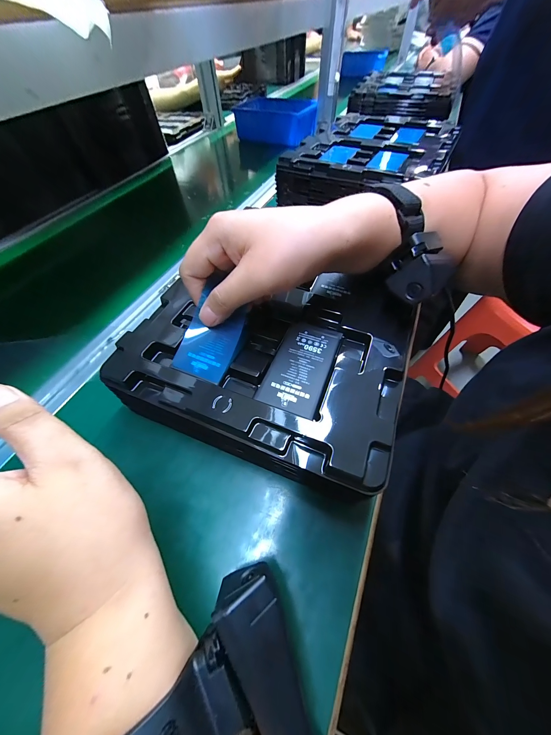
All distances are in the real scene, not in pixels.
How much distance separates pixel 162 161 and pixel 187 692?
2.819 feet

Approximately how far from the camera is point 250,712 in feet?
0.365

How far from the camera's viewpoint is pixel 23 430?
12.0 centimetres

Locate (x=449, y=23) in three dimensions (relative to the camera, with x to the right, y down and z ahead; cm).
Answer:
(31.4, -61.9, 45.3)

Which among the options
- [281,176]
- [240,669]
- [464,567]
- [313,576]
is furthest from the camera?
[281,176]

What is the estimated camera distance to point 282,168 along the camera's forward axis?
0.376m

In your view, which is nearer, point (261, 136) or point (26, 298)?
point (26, 298)

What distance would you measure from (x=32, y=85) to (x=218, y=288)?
0.691 feet

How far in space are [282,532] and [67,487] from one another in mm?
137

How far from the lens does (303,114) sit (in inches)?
23.64

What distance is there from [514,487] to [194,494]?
0.218 meters

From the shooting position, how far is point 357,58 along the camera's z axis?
108.8 cm

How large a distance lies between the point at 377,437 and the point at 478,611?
0.097 metres

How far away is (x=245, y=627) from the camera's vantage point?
0.119 m

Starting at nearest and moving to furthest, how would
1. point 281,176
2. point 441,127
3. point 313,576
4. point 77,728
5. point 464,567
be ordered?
point 77,728 → point 464,567 → point 313,576 → point 281,176 → point 441,127

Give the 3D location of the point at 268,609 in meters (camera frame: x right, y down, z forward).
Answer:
(-0.004, 0.119, 0.124)

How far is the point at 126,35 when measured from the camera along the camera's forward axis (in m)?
0.224

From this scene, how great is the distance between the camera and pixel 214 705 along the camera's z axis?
0.357 ft

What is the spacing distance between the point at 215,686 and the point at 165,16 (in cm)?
52.8

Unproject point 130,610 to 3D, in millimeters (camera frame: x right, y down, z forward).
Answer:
(-63, 106, 109)

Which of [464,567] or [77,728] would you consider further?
[464,567]

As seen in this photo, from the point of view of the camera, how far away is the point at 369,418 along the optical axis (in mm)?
162
